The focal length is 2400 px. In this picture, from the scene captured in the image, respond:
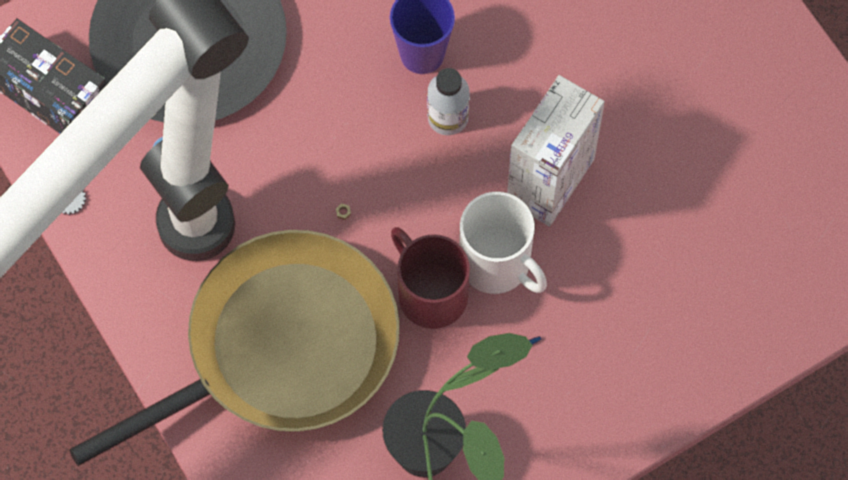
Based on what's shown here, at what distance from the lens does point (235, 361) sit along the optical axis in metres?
2.756

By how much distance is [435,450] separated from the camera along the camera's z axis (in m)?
2.638

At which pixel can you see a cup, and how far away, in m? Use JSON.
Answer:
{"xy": [422, 32], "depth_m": 2.891}

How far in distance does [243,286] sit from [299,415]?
169 mm

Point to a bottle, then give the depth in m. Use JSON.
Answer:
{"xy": [448, 102], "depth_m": 2.777}

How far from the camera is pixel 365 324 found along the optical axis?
2.771 m

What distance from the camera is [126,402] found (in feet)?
11.729

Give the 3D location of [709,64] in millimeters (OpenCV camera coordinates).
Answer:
(343, -211, 2887)

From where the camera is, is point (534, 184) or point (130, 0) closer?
point (534, 184)

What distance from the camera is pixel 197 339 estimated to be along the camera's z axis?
2734 mm

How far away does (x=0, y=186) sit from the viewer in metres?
3.693

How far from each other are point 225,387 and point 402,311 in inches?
8.79

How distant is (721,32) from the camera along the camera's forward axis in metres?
2.901

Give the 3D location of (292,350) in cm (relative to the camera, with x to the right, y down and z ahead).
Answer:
(-15.1, 12.7, 276.0)

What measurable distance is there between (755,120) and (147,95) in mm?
843

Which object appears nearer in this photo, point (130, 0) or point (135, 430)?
point (135, 430)

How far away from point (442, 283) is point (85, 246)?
420 millimetres

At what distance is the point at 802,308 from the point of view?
2782mm
